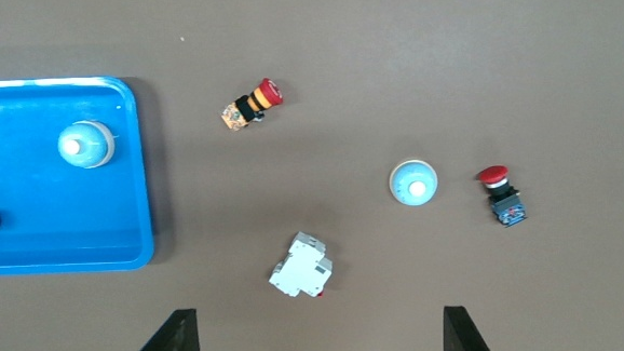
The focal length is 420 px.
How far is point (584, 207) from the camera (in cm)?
58.9
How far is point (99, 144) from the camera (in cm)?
54.4
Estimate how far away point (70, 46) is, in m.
0.55
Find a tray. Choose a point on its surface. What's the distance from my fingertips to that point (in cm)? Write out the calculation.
Where the fingertips would meet: at (320, 315), depth ≈ 16.4 cm
Tray: at (70, 218), depth ≈ 59.0 cm
Forward = object depth - fingertip depth = 59.0 - 16.4 = 42.6 cm
Right of the fingertips ≈ -38.4 cm
Down from the fingertips ≈ 1.9 cm
Distance = sqrt(forward^2 + right^2 + down^2) = sqrt(42.6^2 + (-38.4)^2 + 1.9^2) = 57.4 cm
